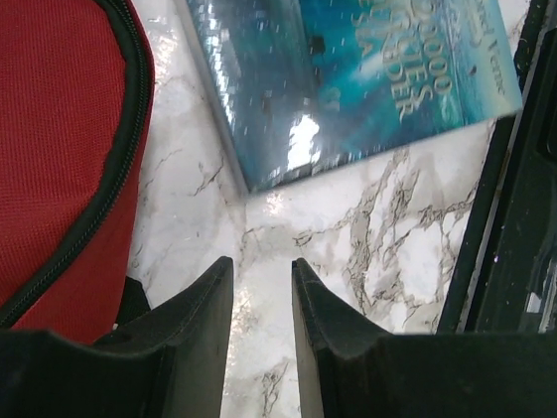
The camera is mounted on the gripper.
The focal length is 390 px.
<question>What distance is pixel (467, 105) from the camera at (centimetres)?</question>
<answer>26.3 cm, roughly.</answer>
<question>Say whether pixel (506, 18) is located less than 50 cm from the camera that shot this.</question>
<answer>Yep</answer>
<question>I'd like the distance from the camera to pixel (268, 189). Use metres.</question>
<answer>Approximately 0.222 m.</answer>
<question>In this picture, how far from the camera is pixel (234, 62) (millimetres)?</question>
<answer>About 214 mm from the camera.</answer>
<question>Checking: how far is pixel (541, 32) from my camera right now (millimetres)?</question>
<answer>328 mm from the camera.</answer>
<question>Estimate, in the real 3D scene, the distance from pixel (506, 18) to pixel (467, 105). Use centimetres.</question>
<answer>Best guess: 11.3 cm.</answer>
